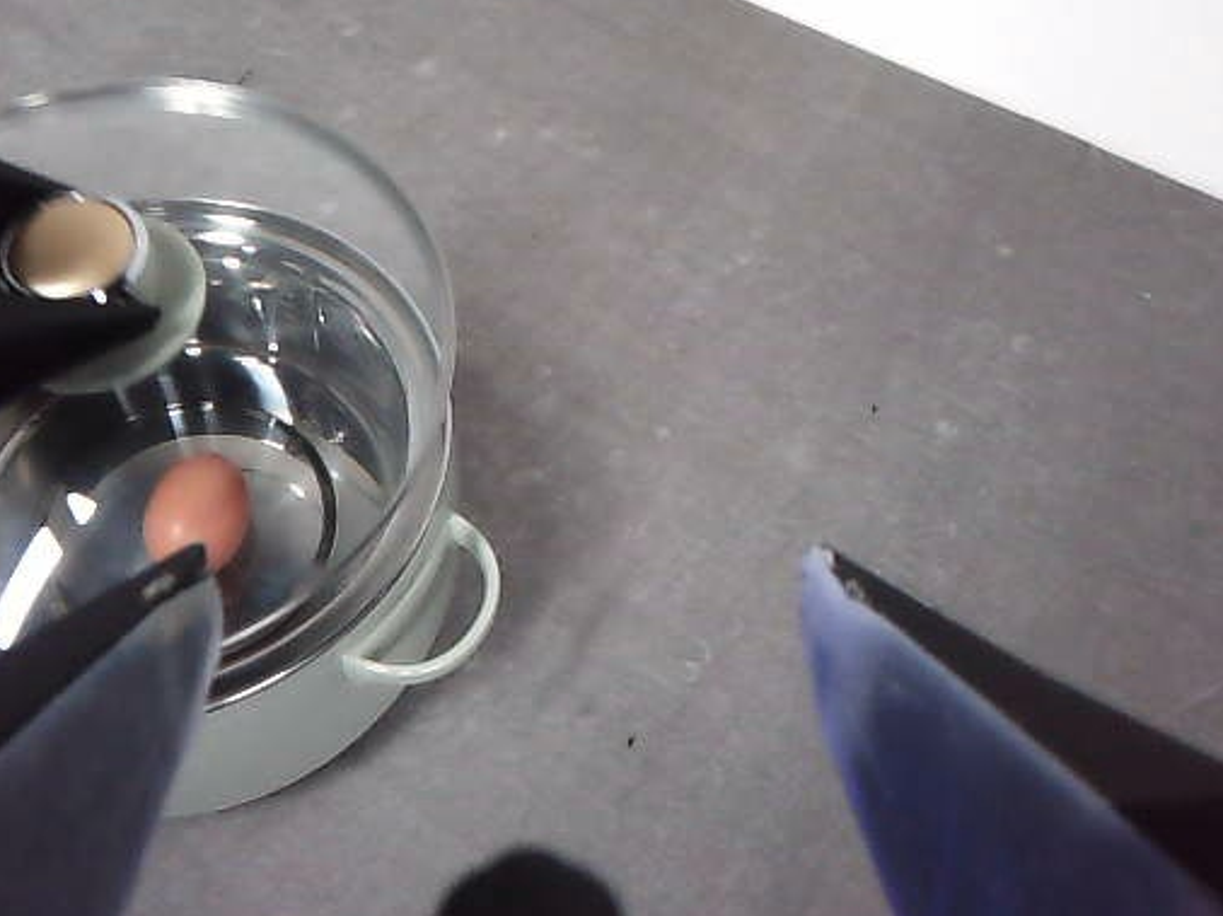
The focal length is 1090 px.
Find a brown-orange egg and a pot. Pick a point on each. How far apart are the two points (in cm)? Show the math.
Brown-orange egg: at (199, 506), depth: about 45.8 cm
Pot: at (303, 740), depth: about 43.0 cm
Offset in the image plane: about 10.1 cm
Depth offset = 45.8 - 43.0 = 2.8 cm
Distance = sqrt(offset in the image plane^2 + depth offset^2) = sqrt(10.1^2 + 2.8^2) = 10.5 cm
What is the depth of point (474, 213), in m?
0.68
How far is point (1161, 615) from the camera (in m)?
0.55
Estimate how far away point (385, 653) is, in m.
0.41
